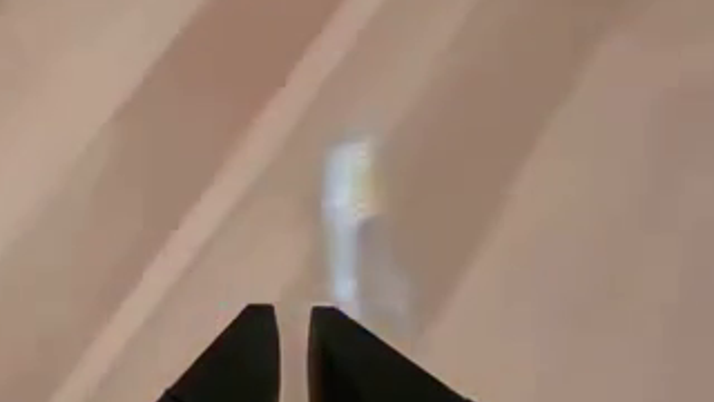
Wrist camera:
Q1. Distance of the point located at (349, 226) from the lens? Reply in plain English.
A1. 0.274 m or so.

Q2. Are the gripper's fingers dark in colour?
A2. Yes, the gripper's fingers are black or very dark.

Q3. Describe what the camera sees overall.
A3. A blurry, pale whitish object with a translucent look lies on a beige or tan surface crossed by diagonal light and dark bands. Two dark gripper fingers reach in from the bottom edge of the view.

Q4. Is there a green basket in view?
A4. No, there is no green basket in view.

